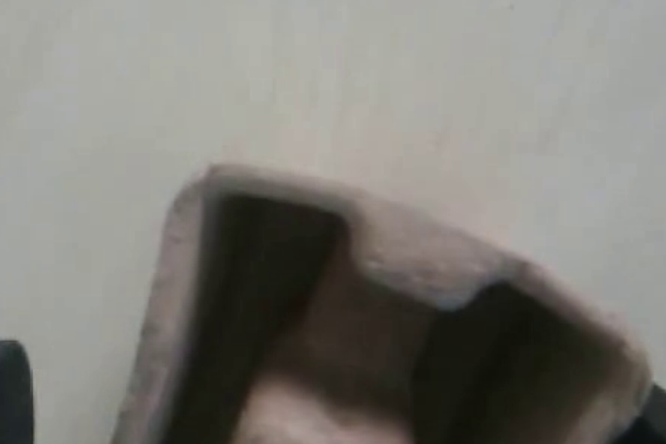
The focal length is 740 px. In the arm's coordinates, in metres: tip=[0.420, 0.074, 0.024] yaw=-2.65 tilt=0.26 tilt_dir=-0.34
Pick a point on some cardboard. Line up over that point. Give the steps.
Cardboard: pixel (324, 362)
Going straight down, the gripper lands at: (288, 390)
Error right in the picture ≈ 0.006 m
Error up in the picture ≈ 0.006 m
Picture right, in the arm's axes = (cos(yaw), sin(yaw)) = (cos(-2.65), sin(-2.65)) = (-0.882, -0.472)
Picture up, in the arm's axes = (-sin(yaw), cos(yaw)) = (0.472, -0.882)
Move = error right × picture right + error up × picture up = 0.006 × (-0.882, -0.472) + 0.006 × (0.472, -0.882) = (-0.002, -0.008) m
Goal = tip + move = (0.420, 0.074) + (-0.002, -0.008) = (0.418, 0.066) m
Length of the move = √((-0.002)² + (-0.008)²) = 0.008 m
Lined up already (within 0.02 m)? 0.008 < 0.02, so yes
